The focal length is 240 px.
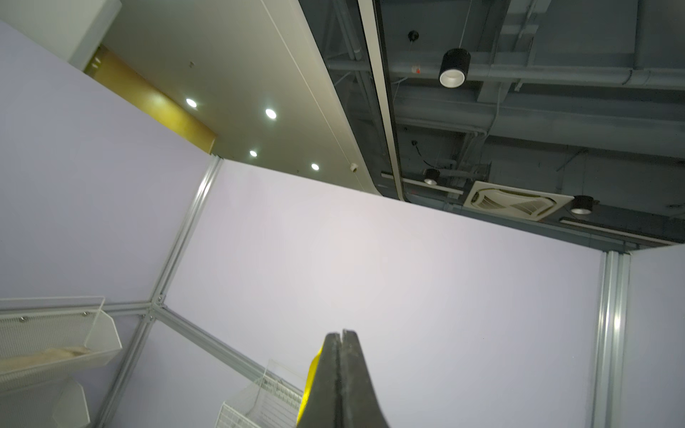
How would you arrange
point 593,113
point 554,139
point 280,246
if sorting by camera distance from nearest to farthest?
point 280,246 → point 593,113 → point 554,139

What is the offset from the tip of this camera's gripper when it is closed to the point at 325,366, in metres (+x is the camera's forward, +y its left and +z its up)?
(-0.020, 0.005, 0.005)

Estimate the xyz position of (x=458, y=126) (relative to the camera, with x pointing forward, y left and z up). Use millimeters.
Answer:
(2422, -1211, 777)

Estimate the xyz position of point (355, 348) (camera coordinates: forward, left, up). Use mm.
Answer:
(82, -6, -45)

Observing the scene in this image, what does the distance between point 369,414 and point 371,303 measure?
24.41 inches

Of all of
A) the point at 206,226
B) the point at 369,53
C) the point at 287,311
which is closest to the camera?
the point at 287,311

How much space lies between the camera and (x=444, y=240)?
632mm

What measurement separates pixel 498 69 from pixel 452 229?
1.566 meters

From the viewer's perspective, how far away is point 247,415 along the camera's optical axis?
61.8 cm

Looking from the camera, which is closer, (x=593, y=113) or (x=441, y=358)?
(x=441, y=358)

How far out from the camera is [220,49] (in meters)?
2.127

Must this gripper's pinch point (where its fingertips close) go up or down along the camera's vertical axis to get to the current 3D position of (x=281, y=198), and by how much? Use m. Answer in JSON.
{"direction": "up", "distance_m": 0.082}

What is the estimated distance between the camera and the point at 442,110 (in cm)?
236.5

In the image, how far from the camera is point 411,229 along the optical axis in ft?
2.177

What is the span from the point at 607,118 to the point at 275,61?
270.5 cm

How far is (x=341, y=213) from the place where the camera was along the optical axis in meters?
0.734

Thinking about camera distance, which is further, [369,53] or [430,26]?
[430,26]

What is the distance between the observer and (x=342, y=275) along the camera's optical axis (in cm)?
68.5

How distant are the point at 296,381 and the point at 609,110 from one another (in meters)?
2.825

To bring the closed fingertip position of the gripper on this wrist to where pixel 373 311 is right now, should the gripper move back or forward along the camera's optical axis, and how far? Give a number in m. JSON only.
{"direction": "forward", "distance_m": 0.543}

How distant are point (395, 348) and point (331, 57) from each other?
82.16 inches

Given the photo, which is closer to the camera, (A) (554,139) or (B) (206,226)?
(B) (206,226)

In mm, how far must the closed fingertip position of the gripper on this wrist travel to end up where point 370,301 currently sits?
586

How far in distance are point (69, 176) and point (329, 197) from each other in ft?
2.154

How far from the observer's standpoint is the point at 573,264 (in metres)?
0.544

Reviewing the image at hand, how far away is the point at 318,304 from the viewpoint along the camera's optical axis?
68.4cm

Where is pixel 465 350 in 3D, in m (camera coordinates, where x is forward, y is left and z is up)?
(0.562, -0.297, -0.308)
